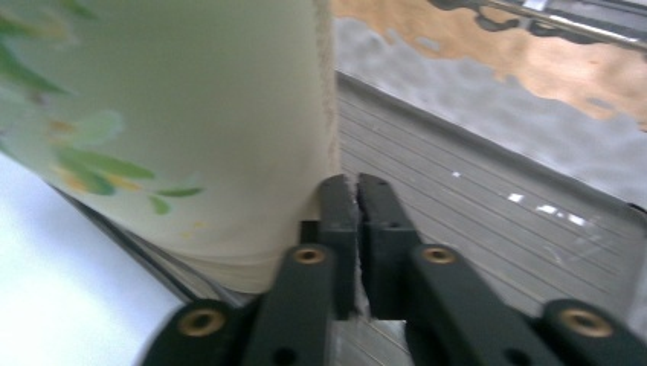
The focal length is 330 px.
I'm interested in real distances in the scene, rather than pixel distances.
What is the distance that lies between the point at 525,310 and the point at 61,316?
0.217 meters

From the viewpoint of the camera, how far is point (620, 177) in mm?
154

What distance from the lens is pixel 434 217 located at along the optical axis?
0.549 ft

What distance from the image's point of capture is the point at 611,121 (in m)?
0.138

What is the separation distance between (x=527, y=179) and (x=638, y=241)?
0.175 ft

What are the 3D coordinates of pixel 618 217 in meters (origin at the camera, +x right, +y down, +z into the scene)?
(0.143, 0.017, 0.159)

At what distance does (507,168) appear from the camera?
17.6 centimetres

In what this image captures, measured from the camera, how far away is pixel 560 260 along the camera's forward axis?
15.3 centimetres

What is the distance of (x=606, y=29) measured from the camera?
0.386ft

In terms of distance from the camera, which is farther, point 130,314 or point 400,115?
point 400,115

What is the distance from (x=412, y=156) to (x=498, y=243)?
0.061 meters

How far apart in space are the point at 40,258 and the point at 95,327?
0.054 metres

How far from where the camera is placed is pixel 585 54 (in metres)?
0.125

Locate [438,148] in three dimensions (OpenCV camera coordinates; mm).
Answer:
(65, -19, 186)

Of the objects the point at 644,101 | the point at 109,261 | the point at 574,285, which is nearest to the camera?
the point at 644,101

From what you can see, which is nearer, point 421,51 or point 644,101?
point 644,101

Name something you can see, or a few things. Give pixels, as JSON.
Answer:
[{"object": "green bottle", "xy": [176, 130]}]

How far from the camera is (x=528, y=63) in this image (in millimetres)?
140
